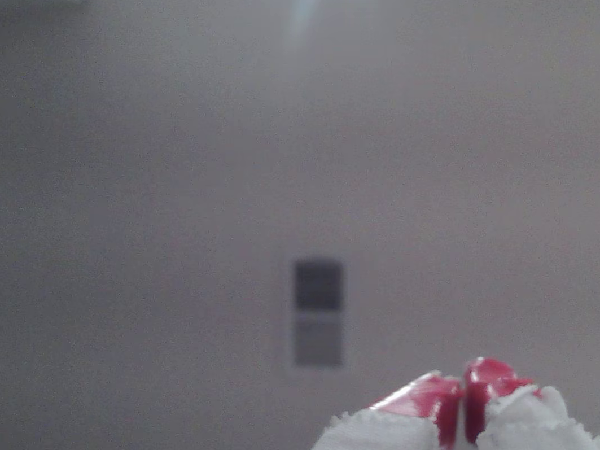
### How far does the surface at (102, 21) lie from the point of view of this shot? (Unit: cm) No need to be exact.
91 centimetres.

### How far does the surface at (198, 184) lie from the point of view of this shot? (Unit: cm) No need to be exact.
92 centimetres.

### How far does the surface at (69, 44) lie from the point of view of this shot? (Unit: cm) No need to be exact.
92 centimetres.

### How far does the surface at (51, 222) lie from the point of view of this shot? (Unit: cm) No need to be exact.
96 centimetres.

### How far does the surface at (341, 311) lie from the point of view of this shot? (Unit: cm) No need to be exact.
91 centimetres.

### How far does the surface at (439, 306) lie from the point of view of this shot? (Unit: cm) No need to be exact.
89 centimetres.

